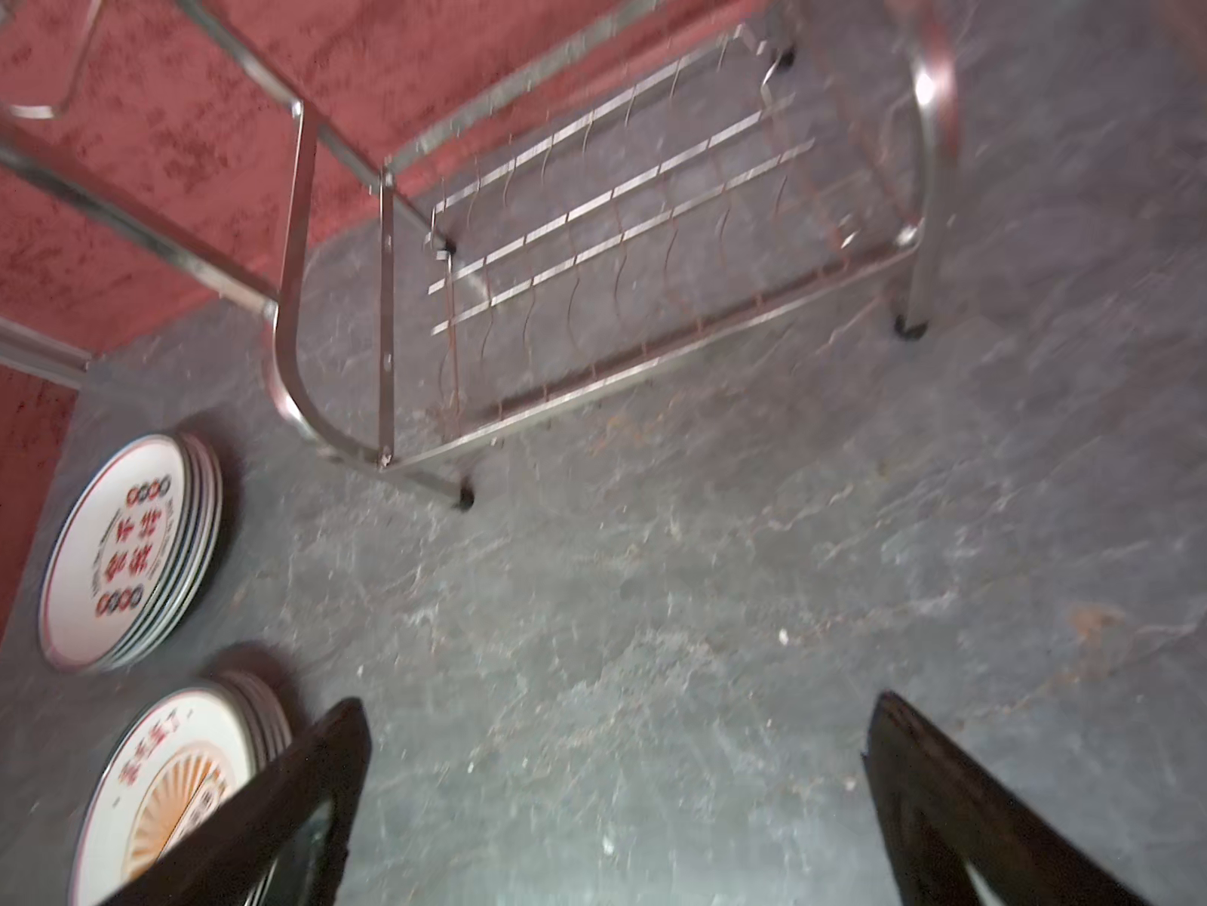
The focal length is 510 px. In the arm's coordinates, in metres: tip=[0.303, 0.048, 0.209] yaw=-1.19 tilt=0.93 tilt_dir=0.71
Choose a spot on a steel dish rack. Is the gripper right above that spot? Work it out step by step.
Steel dish rack: pixel (747, 186)
Spot straight below the gripper: (763, 697)
Error right in the picture ≈ 0.023 m (measured in the arm's xy plane; from this camera angle, the point appears left of the landing spot)
Error up in the picture ≈ 0.311 m
Picture right, in the arm's axes = (cos(yaw), sin(yaw)) = (cos(-1.19), sin(-1.19)) = (0.372, -0.928)
Picture up, in the arm's axes = (-sin(yaw), cos(yaw)) = (0.928, 0.372)
Move = error right · picture right + error up · picture up = 0.023 · (0.372, -0.928) + 0.311 · (0.928, 0.372) = (0.297, 0.094) m
Goal = tip + move = (0.303, 0.048) + (0.297, 0.094) = (0.600, 0.142) m
Length of the move = √(0.297² + 0.094²) = 0.312 m
Lined up (within 0.02 m)? 0.312 ≥ 0.02, so no
